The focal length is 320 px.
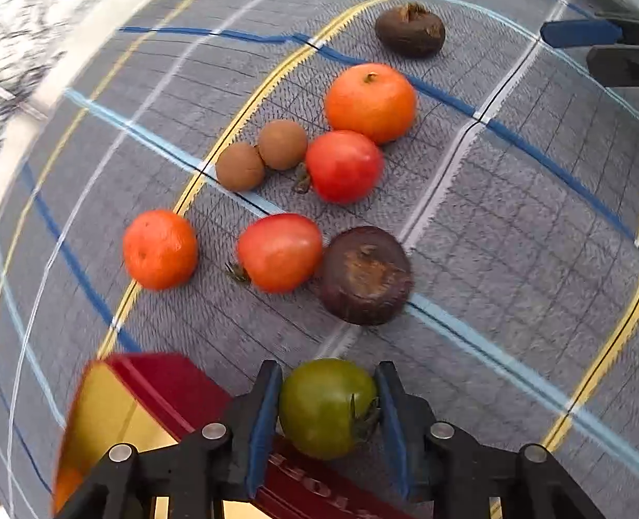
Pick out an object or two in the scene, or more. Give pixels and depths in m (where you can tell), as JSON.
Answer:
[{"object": "red box", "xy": [331, 503]}, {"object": "green tomato", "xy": [326, 406], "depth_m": 0.094}]

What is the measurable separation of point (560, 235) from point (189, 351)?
186 millimetres

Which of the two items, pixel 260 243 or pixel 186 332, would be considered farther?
pixel 186 332

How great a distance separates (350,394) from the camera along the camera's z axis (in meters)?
0.095

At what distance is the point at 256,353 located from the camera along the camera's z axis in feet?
0.449

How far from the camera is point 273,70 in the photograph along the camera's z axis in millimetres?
171

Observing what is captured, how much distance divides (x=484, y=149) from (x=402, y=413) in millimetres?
124

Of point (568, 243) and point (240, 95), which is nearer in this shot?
point (568, 243)

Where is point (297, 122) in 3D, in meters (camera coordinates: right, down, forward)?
(-0.012, -0.072, 0.158)

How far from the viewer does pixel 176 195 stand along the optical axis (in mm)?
165

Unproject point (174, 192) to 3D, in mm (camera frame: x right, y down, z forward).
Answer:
(-82, -40, 166)

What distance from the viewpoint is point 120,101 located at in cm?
20.7

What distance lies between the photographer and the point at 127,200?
17.5cm

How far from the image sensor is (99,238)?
176 millimetres

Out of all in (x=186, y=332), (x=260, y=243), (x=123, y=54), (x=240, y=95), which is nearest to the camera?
(x=260, y=243)

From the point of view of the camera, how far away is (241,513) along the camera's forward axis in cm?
12.0

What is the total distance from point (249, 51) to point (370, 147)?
132mm
